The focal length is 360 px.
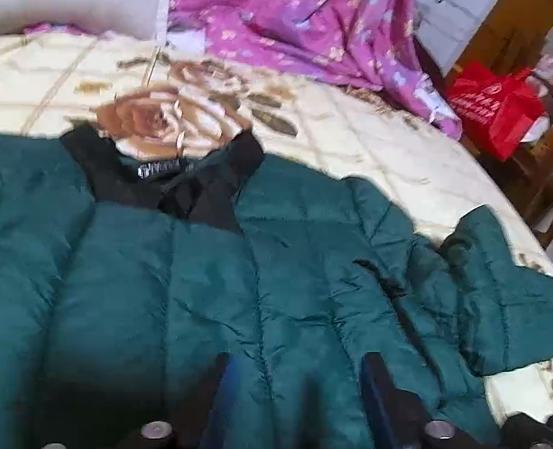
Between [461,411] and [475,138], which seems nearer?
[461,411]

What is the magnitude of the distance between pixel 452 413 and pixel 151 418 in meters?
0.186

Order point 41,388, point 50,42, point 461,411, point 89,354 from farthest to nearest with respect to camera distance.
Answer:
point 50,42
point 461,411
point 89,354
point 41,388

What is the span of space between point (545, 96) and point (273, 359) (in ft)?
4.281

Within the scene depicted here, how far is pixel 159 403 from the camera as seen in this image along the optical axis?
141 millimetres

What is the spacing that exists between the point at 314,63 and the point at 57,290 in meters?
0.795

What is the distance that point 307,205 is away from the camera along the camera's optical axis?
286 mm

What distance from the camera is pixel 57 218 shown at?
0.192 m

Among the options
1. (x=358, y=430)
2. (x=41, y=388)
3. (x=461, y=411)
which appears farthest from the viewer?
(x=461, y=411)

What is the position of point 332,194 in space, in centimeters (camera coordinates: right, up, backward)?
(4.8, 2.6, -30.5)

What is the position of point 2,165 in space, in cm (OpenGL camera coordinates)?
(-19.3, 4.8, -19.6)

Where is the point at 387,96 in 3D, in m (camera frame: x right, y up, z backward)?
(0.285, 0.345, -0.873)

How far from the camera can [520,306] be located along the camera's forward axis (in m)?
0.253

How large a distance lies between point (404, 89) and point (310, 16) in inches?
11.96

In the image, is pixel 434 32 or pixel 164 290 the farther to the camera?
pixel 434 32

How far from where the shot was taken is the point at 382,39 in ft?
2.751

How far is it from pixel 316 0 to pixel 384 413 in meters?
0.911

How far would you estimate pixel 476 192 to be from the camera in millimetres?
596

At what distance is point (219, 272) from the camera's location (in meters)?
0.199

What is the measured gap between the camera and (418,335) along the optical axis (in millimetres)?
231

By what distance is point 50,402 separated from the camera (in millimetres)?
120

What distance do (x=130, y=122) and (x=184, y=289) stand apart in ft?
0.741

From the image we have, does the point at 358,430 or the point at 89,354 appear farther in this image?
the point at 358,430
